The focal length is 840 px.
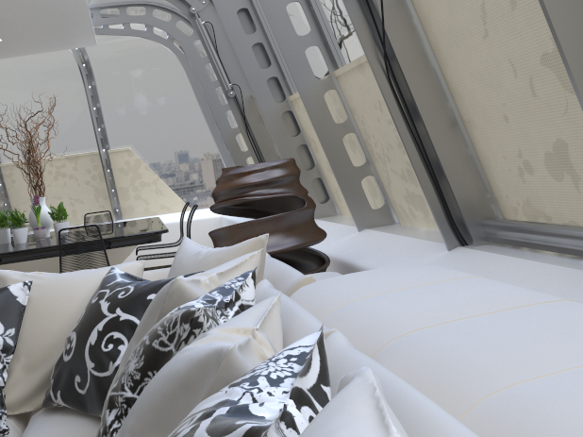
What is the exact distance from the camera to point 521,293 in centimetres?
187

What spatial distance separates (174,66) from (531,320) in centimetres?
1009

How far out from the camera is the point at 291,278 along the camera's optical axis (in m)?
2.71

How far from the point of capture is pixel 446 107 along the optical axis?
12.0 feet

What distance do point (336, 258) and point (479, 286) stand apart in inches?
114

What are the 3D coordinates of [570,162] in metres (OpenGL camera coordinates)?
(0.98, 0.20, -2.93)

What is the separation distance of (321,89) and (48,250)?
3.41m

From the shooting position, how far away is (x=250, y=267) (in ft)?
8.50

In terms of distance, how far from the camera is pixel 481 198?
146 inches

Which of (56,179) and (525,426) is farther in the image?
(56,179)

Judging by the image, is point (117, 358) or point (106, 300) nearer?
point (117, 358)

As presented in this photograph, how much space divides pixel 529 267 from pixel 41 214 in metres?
6.79

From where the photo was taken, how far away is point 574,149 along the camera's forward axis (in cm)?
286

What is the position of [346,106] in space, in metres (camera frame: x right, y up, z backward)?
(0.35, 0.71, -5.25)

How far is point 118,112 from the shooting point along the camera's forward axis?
11.4 meters

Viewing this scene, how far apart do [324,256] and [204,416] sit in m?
3.53

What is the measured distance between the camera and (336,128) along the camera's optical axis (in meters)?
5.24

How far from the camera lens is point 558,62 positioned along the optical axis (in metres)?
2.71

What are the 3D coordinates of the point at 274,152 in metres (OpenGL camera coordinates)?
(-0.16, 0.65, -8.20)

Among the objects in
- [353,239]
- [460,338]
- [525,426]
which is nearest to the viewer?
[525,426]

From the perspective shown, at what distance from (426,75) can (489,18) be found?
66 centimetres

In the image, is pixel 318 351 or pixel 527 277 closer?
pixel 318 351

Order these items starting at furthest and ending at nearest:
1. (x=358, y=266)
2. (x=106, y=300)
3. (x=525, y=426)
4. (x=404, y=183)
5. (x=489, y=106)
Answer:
(x=404, y=183) > (x=358, y=266) > (x=489, y=106) > (x=106, y=300) > (x=525, y=426)
